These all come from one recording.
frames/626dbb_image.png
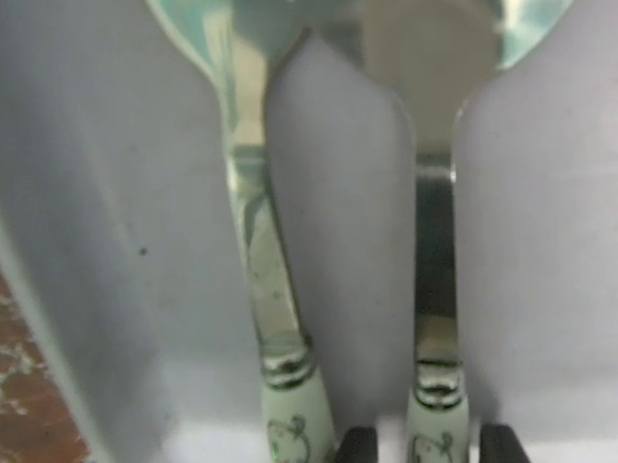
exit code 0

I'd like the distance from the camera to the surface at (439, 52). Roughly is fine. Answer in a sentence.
The camera sees the surface at (439, 52) at a depth of 6cm.
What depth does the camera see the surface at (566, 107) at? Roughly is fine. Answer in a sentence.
The depth at the surface at (566, 107) is 6cm.
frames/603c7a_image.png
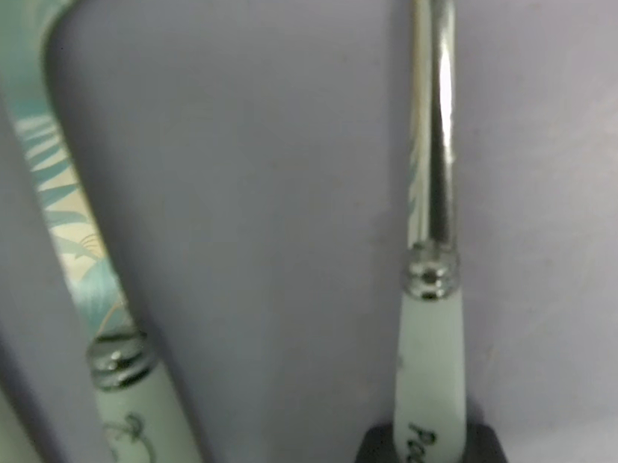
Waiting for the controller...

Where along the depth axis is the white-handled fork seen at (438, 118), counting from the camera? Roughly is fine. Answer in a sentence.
The distance between the camera and the white-handled fork seen at (438, 118) comes out to 7cm.
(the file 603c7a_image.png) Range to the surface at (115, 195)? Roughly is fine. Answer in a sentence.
The depth of the surface at (115, 195) is 8cm.
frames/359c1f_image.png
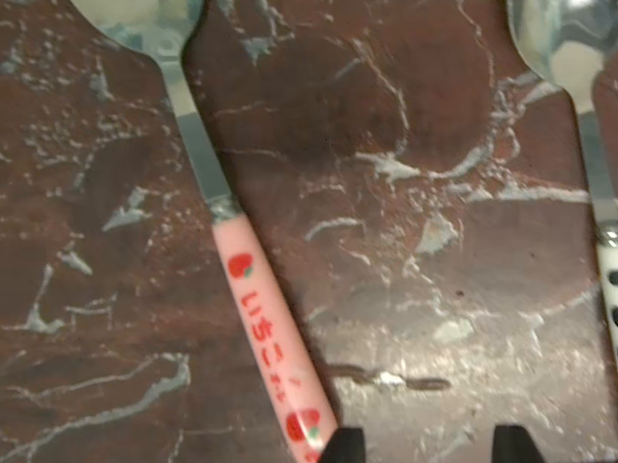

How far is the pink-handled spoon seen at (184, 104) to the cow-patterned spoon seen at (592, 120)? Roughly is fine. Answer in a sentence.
A string stretched from the pink-handled spoon seen at (184, 104) to the cow-patterned spoon seen at (592, 120) would measure 12cm.
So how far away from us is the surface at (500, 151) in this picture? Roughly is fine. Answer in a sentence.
The estimated depth of the surface at (500, 151) from the camera is 14cm.
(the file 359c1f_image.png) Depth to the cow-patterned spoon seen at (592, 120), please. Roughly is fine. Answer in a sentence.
The estimated depth of the cow-patterned spoon seen at (592, 120) from the camera is 13cm.
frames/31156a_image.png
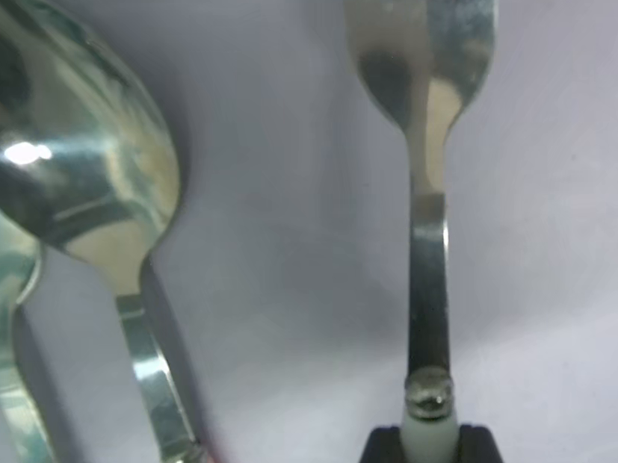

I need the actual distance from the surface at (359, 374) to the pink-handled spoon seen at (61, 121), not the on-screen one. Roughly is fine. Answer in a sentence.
The actual distance between the surface at (359, 374) and the pink-handled spoon seen at (61, 121) is close to 8cm.
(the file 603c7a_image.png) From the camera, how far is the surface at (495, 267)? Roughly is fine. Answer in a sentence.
The range from the camera to the surface at (495, 267) is 8cm.
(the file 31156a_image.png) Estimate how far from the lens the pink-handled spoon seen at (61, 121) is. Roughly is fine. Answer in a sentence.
From where the picture was taken, the pink-handled spoon seen at (61, 121) is about 10cm away.
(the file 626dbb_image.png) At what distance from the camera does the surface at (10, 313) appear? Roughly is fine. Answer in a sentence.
The surface at (10, 313) sits 11cm from the camera.
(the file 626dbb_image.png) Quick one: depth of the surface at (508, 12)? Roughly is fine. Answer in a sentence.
Looking through the camera, the surface at (508, 12) is about 5cm away.
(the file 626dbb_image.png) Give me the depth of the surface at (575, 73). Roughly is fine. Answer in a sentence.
The range from the camera to the surface at (575, 73) is 6cm.
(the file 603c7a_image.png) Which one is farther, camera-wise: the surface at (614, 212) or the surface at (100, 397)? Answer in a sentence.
Between the surface at (614, 212) and the surface at (100, 397), the greater distance from the camera belongs to the surface at (100, 397).
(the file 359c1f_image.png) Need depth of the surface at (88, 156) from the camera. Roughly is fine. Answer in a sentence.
The surface at (88, 156) sits 16cm from the camera.
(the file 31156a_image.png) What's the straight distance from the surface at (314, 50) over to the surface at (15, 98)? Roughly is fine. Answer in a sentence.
The 3D distance between the surface at (314, 50) and the surface at (15, 98) comes to 5cm.
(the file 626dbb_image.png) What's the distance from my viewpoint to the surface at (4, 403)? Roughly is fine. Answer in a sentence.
Along the camera's viewing axis, the surface at (4, 403) is 13cm out.
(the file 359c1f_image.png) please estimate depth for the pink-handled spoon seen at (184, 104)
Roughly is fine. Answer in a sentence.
The camera is separated from the pink-handled spoon seen at (184, 104) by 15cm.
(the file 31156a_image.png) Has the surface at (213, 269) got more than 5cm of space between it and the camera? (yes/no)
yes
